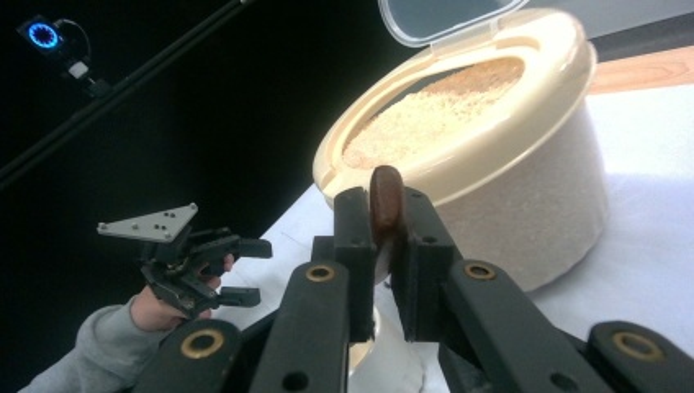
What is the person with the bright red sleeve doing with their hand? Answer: The sleeve is grey, not red; the hand is at a black gripper device.
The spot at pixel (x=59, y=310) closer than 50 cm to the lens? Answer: nope
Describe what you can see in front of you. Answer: A cream tub with its clear lid flipped up holds a pale, grainy powder on a white surface. My dark gripper is pinching something brown, and a smaller pale container is partly hidden behind it. To the left, a hand in a grey sleeve is by another black gripper device, against a dark background with a glowing blue ring light.
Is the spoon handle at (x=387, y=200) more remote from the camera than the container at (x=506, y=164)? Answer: nope
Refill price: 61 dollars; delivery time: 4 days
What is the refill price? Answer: 61 dollars
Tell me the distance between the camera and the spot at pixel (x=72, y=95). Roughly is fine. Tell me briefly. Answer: Somewhere near 95 cm.
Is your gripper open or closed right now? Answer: It is closed around a brown object.
